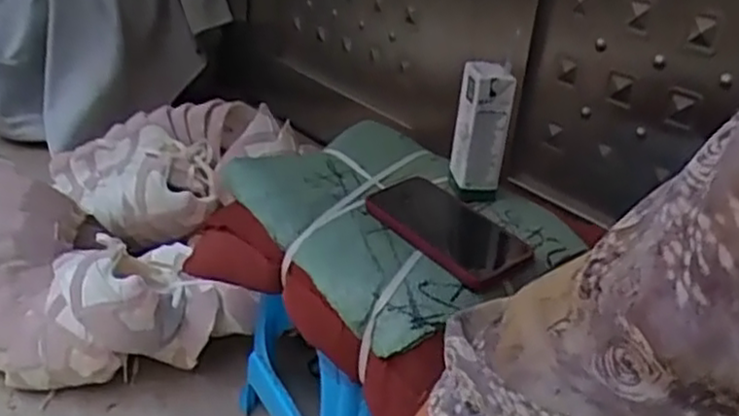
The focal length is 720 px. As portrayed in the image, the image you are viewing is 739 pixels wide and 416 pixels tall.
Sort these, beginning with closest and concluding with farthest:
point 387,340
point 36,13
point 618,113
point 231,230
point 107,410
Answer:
point 387,340
point 231,230
point 107,410
point 618,113
point 36,13

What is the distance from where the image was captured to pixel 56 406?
0.946 m

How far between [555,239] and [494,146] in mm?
117

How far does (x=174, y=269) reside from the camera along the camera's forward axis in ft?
3.179

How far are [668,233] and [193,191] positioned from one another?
0.958 meters

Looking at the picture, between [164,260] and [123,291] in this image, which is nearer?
[123,291]

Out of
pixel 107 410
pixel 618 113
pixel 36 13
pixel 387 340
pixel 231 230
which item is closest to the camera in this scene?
pixel 387 340

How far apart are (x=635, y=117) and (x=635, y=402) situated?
819 mm

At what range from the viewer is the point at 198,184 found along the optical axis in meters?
1.146

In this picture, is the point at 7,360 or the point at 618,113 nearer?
the point at 7,360

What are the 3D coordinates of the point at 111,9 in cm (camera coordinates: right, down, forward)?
(-58.5, -45.1, 164.0)

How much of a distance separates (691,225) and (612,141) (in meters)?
0.825

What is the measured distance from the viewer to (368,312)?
0.641 meters

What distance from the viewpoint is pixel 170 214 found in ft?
3.618

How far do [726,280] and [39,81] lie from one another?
1.681 meters

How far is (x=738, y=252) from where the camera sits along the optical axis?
23.9 centimetres

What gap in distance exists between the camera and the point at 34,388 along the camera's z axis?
948mm

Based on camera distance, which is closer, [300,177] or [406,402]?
[406,402]

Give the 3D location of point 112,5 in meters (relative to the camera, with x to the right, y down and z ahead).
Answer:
(-0.584, -0.460, 1.642)

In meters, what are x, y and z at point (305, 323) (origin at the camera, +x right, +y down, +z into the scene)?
(-0.059, 0.107, 0.673)

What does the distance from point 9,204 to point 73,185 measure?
0.145m

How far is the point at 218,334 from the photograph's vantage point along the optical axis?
973 mm

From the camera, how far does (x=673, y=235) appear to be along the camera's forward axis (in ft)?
0.871
